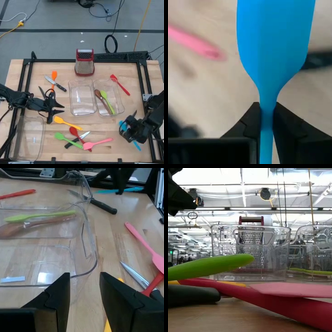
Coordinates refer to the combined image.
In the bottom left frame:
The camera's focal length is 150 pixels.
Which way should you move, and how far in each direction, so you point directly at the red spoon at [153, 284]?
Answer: right: 5.9 inches, down: 4.0 inches
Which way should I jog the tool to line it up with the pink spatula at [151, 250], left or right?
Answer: right
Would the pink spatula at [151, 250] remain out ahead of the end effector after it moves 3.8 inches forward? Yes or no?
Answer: yes
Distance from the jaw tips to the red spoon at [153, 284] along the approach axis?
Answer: 5.8 inches
